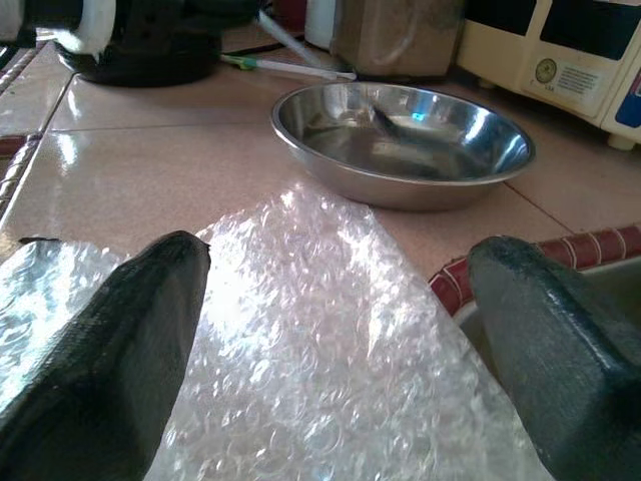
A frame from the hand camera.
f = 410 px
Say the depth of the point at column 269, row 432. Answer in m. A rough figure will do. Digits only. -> 0.10
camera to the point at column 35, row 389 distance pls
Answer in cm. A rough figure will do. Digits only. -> 5
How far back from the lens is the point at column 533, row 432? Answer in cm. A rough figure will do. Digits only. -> 7
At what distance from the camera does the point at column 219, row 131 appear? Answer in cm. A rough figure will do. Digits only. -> 31
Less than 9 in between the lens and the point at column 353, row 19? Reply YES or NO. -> NO.
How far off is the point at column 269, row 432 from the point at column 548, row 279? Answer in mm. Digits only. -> 70
